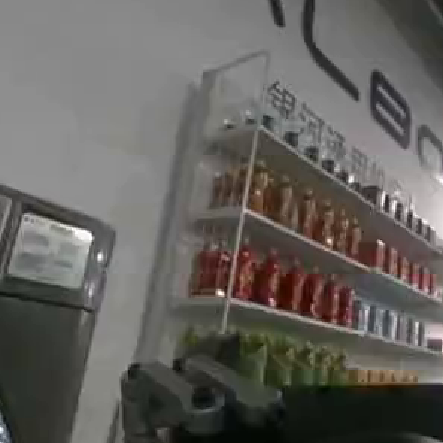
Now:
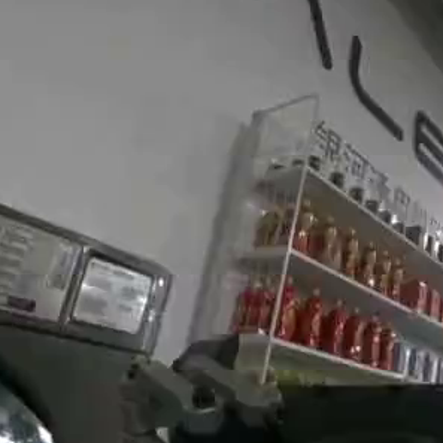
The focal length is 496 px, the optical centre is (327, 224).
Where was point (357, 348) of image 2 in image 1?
[316, 306]
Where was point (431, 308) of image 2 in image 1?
[390, 265]
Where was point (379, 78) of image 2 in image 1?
[333, 35]
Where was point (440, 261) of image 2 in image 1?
[398, 220]
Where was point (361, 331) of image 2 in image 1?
[320, 290]
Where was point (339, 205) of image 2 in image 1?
[295, 165]
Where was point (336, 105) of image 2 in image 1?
[289, 63]
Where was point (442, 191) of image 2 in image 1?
[399, 151]
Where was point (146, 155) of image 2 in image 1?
[90, 116]
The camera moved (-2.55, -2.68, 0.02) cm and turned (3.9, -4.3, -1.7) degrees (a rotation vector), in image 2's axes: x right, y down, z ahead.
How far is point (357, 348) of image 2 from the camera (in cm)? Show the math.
In image 1: (316, 306)
Lens distortion: small
Corrected for the turn = (316, 306) rotated by (-3.9, 4.3, 1.7) degrees = (350, 341)
Shift in x = 350 − 357 = -7 px, too small to triangulate
Estimated depth ≈ 218.4 cm
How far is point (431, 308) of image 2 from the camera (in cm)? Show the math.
In image 1: (390, 265)
Lens distortion: small
Corrected for the turn = (390, 265) rotated by (-3.9, 4.3, 1.7) degrees = (427, 302)
Shift in y = 302 − 308 = -6 px, too small to triangulate
Estimated depth ≈ 283.6 cm
